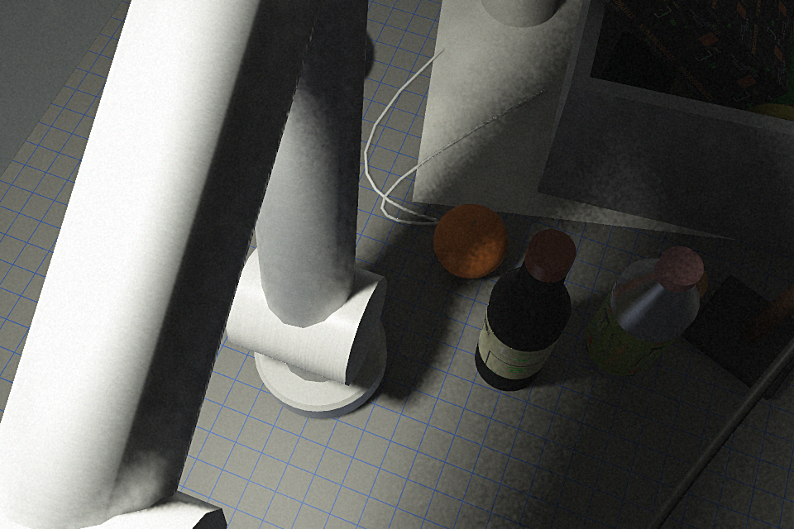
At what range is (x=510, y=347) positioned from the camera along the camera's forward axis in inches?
23.03

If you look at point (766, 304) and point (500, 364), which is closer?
point (500, 364)

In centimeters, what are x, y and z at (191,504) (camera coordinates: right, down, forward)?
(-7.6, 8.9, 28.6)

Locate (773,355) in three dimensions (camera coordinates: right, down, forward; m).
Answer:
(0.332, 0.080, 0.684)

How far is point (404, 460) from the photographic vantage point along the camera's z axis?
665mm

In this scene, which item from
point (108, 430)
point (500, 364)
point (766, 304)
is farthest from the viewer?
point (766, 304)

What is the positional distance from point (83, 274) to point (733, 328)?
59.6 cm

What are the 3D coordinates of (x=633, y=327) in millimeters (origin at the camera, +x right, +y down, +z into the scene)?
(177, 47, 583)

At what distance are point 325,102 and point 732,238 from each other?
50.9 cm

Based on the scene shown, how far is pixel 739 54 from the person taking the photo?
639 mm

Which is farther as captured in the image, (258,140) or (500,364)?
(500,364)

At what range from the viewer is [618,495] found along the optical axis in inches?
25.66

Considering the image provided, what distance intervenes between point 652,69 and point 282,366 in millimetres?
469

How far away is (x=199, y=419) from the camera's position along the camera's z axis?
68.1 cm

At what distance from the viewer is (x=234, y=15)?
0.882ft

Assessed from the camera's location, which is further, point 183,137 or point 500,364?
point 500,364

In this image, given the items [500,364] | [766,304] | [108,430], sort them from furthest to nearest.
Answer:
[766,304], [500,364], [108,430]

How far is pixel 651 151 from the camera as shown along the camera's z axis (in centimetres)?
66.2

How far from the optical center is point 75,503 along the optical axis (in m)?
0.26

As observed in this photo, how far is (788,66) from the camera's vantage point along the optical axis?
2.203ft

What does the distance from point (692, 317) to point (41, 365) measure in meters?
0.46

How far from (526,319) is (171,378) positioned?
1.058 ft

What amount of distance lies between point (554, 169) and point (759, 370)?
9.95 inches
